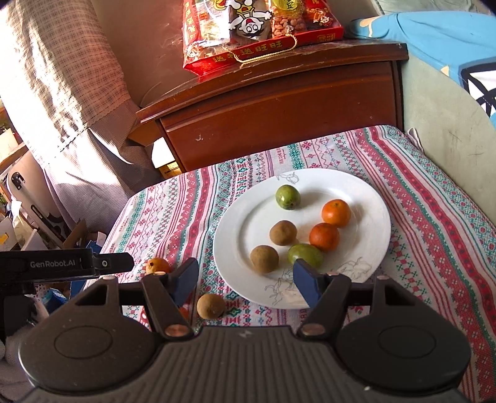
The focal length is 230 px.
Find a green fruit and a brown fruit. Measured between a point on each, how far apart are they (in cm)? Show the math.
Green fruit: at (288, 197), depth ~ 27.1 cm
Brown fruit: at (283, 232), depth ~ 23.5 cm
Offset across the image ~ 4.0 cm
Depth offset = 27.1 - 23.5 = 3.6 cm
Distance = sqrt(offset across the image**2 + depth offset**2) = sqrt(4.0**2 + 3.6**2) = 5.4 cm
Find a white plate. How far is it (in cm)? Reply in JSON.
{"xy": [243, 228], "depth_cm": 28.8}
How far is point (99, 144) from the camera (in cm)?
49.8
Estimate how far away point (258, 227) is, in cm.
28.3
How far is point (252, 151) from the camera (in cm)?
41.7
